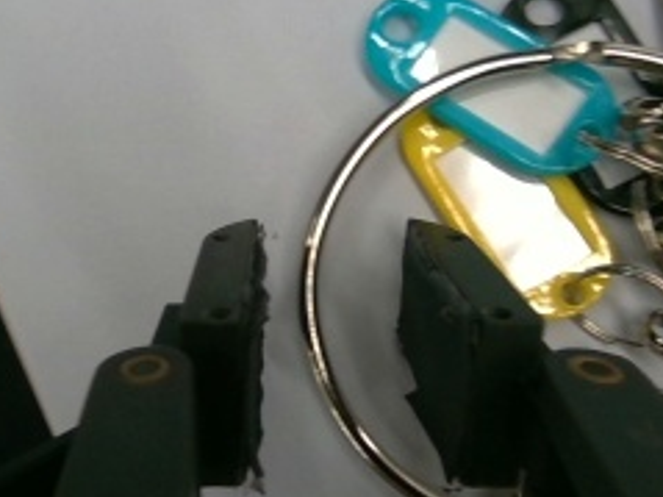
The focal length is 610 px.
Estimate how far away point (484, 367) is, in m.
0.069
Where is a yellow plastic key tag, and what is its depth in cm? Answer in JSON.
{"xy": [525, 215], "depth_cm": 10.7}
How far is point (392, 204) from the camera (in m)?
0.115
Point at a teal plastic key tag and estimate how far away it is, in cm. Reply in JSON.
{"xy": [525, 115], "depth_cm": 10.7}
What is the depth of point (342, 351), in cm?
11.4
